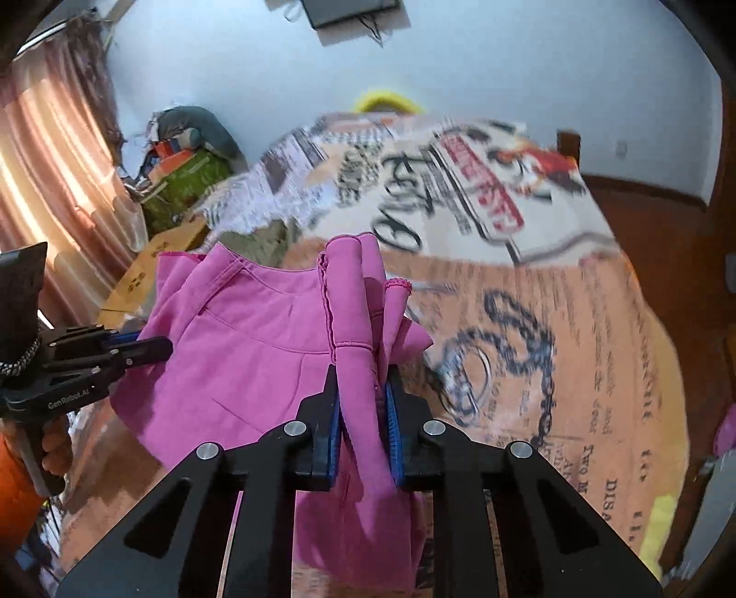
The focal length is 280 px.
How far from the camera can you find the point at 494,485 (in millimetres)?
61

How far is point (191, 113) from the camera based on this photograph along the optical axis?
43.12 inches

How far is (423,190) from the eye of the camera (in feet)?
1.169

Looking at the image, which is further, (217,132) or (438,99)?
(217,132)

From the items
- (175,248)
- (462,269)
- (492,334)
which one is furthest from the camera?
(175,248)

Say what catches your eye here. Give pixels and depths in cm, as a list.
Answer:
- pink pants [258, 341]: 16.7 cm

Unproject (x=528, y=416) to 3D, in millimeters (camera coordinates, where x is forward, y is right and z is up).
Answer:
(150, 109, -71)

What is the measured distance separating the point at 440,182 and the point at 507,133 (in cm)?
18.7

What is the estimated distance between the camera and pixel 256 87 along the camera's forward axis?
1094mm

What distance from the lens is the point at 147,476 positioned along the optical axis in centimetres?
13.7

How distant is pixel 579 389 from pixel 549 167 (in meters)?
0.319

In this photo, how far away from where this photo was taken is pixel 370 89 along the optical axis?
1044 mm

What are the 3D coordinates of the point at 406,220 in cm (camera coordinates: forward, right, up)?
(30.0, 5.2, 9.4)

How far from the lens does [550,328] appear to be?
0.174 meters

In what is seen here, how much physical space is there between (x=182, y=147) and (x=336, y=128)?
1285 millimetres

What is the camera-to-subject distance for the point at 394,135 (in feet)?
1.590

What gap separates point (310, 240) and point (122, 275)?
1.668 meters
